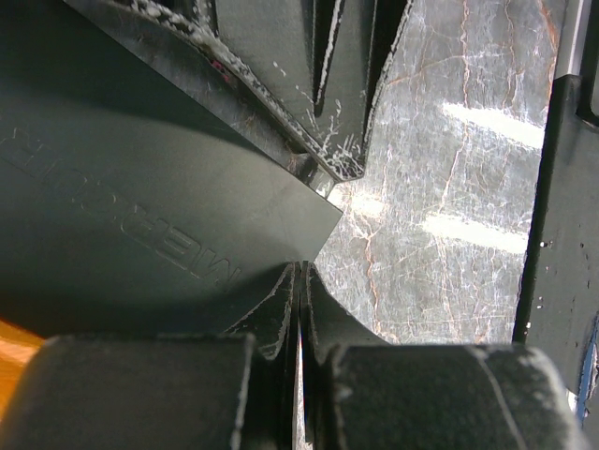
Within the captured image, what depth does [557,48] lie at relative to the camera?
0.243m

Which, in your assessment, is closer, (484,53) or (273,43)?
(273,43)

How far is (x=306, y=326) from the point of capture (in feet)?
0.291

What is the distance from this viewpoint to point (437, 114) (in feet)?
0.688

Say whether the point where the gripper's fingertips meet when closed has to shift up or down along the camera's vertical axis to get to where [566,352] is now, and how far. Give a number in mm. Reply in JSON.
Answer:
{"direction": "down", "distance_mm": 66}

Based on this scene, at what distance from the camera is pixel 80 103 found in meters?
0.127

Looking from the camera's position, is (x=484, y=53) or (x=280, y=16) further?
(x=484, y=53)

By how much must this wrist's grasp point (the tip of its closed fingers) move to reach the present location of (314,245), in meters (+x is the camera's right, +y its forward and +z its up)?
(0.006, 0.008, 0.011)

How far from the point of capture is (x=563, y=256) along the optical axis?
0.244 metres

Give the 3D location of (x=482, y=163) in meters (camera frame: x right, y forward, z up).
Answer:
(0.108, 0.221, 0.038)

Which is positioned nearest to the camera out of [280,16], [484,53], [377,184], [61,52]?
[280,16]

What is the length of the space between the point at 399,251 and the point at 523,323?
107mm

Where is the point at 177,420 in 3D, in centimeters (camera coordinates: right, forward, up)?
(-1.0, 2.9, -1.6)

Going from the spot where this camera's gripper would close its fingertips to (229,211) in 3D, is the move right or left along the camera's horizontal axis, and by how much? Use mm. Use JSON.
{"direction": "left", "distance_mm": 28}

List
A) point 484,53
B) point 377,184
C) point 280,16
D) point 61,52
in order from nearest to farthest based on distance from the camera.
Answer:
point 280,16 < point 61,52 < point 377,184 < point 484,53

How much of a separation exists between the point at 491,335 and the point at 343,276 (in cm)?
11.1

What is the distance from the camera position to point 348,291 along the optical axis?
191 millimetres

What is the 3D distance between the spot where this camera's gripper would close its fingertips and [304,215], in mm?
24

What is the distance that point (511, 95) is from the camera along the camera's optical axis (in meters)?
0.229

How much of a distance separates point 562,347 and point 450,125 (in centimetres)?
16.9

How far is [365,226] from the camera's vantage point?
0.194m

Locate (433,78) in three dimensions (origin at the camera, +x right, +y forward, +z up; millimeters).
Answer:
(74, 208, 84)

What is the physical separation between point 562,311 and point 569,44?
0.593 feet

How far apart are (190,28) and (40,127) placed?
74 millimetres

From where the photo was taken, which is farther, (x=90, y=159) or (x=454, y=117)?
(x=454, y=117)

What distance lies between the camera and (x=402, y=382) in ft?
0.103

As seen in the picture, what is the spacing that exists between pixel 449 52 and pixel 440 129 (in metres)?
0.046
